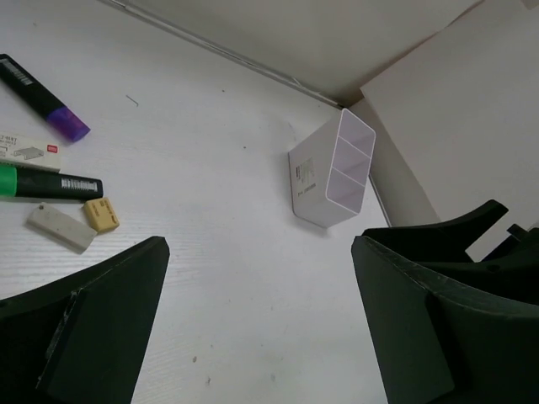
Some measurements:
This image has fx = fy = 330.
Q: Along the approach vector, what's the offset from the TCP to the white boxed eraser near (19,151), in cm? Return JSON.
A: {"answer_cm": 14.3}
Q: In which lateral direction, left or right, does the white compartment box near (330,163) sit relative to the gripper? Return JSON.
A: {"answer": "right"}
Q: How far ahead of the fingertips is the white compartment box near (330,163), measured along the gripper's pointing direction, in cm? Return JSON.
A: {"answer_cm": 30.0}
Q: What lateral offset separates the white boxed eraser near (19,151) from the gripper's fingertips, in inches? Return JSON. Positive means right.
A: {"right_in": -8.7}
